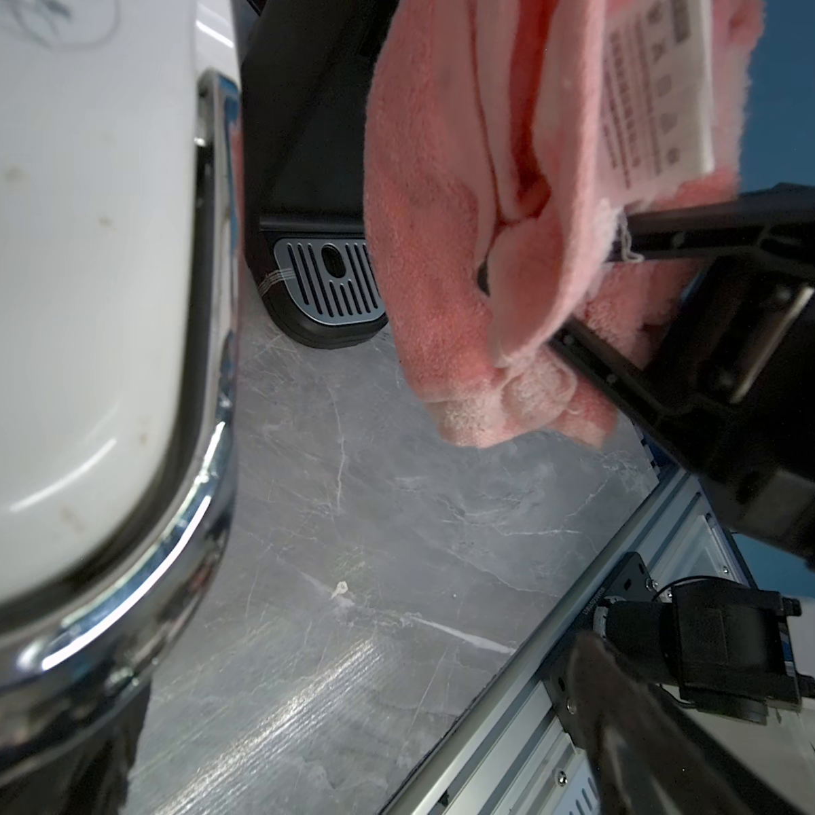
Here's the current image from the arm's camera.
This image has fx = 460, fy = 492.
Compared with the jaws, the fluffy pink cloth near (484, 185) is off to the right.
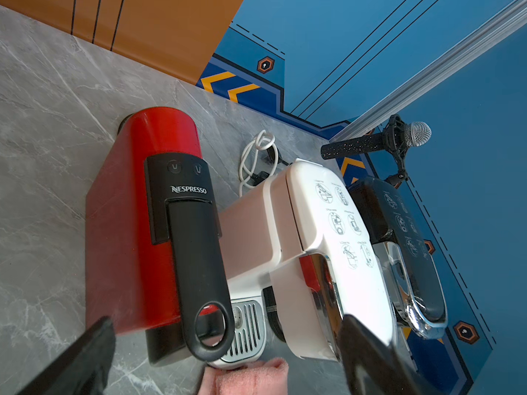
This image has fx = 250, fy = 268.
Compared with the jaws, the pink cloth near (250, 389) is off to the right.
